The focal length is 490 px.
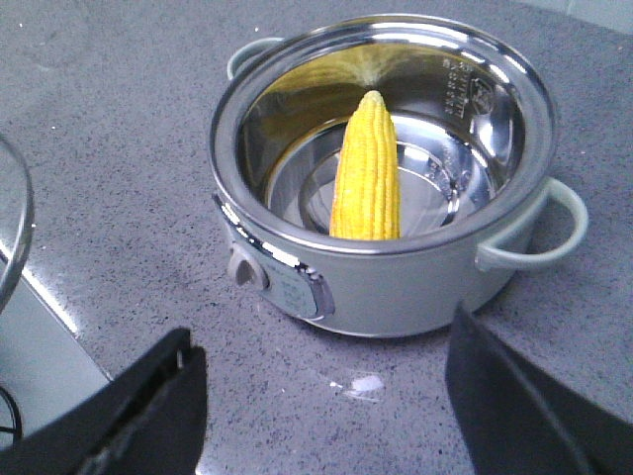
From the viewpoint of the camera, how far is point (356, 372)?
1.219 feet

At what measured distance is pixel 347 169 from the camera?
1.219 feet

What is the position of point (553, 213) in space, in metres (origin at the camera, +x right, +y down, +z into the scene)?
(0.213, -0.011, 0.436)

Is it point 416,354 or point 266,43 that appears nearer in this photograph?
point 416,354

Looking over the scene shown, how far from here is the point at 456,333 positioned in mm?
107

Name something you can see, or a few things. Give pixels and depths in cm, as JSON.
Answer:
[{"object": "small shiny scrap", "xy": [365, 384], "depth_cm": 36.6}, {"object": "pot", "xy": [396, 282], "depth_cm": 29.3}, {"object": "yellow corn", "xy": [366, 171], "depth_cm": 36.4}]

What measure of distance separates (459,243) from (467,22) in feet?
1.45

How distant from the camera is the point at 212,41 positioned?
2.176ft

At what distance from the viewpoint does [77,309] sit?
1.436 feet

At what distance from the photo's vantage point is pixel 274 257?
0.30 meters

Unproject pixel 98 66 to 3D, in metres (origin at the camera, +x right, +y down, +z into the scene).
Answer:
(-0.289, -0.214, 0.660)

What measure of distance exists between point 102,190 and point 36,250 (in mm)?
88

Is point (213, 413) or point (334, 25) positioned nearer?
point (213, 413)

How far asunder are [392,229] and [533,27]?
15.98 inches

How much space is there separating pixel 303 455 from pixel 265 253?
5.86 inches

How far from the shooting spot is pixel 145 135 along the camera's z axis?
1.860ft

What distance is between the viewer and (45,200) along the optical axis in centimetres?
52.4

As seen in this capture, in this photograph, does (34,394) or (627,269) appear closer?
(627,269)
